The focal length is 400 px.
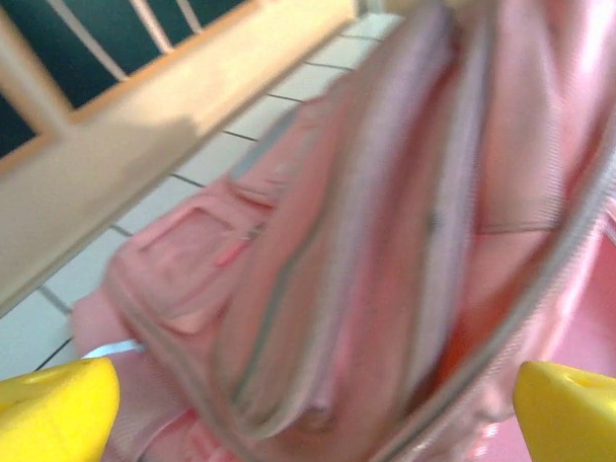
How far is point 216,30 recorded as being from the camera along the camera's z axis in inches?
21.96

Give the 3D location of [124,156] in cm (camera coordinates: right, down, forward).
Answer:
(-23.3, -9.4, 50.7)

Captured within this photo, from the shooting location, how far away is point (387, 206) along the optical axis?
0.496 ft

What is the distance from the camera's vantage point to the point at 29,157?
1.400 feet

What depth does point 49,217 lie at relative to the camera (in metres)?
0.458

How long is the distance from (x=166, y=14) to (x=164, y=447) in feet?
1.582

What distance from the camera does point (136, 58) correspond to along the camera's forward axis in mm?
484

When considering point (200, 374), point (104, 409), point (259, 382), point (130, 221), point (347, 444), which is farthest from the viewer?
point (130, 221)

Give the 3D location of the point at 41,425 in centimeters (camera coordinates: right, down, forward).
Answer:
(-4.7, 3.4, 6.9)

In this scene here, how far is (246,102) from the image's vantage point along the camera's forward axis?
618 mm

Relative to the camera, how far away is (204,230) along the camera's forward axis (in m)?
0.363

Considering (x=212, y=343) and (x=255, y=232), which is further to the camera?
(x=255, y=232)

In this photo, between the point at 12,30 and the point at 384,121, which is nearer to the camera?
the point at 384,121

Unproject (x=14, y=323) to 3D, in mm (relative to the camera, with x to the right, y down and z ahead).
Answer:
(-298, 94, 403)

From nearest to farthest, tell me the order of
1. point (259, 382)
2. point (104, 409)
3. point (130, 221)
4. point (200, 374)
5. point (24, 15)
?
1. point (104, 409)
2. point (259, 382)
3. point (200, 374)
4. point (24, 15)
5. point (130, 221)

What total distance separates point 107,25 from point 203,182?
20.1 centimetres

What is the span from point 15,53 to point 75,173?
0.132 meters

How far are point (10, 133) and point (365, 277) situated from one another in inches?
16.98

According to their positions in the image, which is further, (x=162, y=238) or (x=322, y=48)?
(x=322, y=48)

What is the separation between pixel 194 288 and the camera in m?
0.316

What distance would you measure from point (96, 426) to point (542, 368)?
98mm

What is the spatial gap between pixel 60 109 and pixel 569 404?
0.511m

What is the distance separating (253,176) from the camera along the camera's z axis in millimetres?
389
